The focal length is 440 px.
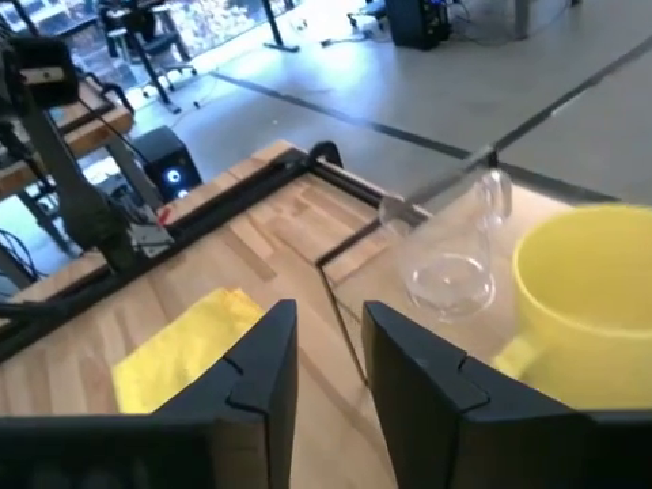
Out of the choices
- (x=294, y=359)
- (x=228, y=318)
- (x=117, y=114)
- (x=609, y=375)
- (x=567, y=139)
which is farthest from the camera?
(x=567, y=139)

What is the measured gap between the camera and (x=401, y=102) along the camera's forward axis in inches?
121.37

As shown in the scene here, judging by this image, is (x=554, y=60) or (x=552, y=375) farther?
(x=554, y=60)

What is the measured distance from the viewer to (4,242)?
166.9 centimetres

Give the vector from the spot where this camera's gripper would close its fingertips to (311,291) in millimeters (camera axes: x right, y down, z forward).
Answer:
(-24, 46, 496)

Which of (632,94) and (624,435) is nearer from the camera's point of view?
(624,435)

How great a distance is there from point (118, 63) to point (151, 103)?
0.524 meters

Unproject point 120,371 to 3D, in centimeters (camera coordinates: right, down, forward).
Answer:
(-27.2, 16.8, 56.4)

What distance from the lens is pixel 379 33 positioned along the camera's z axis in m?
4.287

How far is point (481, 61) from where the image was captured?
3.200 meters

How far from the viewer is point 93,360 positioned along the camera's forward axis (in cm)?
62.2

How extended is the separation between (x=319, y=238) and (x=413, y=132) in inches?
87.22

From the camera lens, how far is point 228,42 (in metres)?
4.756

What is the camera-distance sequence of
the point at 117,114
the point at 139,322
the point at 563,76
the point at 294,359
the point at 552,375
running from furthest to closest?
the point at 563,76, the point at 117,114, the point at 139,322, the point at 552,375, the point at 294,359

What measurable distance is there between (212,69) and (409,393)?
5.379 metres

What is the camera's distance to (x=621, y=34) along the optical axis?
2.882 m

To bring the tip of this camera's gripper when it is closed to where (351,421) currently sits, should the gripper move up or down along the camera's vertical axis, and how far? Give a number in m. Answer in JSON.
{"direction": "down", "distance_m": 0.161}

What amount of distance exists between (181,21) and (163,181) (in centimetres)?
303.5

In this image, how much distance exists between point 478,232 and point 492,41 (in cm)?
357.8

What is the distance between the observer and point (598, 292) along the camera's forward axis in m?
0.255

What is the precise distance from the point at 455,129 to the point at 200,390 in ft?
9.034

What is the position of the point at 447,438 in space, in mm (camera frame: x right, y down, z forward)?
(18, 29, 67)

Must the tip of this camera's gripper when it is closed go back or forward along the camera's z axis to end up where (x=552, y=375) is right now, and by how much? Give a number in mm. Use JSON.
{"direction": "forward", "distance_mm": 118}

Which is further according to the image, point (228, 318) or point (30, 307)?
point (30, 307)

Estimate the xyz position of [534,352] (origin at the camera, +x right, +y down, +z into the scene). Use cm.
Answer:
(9.3, 4.9, 20.4)

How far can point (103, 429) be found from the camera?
0.033 metres

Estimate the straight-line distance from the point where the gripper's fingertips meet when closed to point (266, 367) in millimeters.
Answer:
42
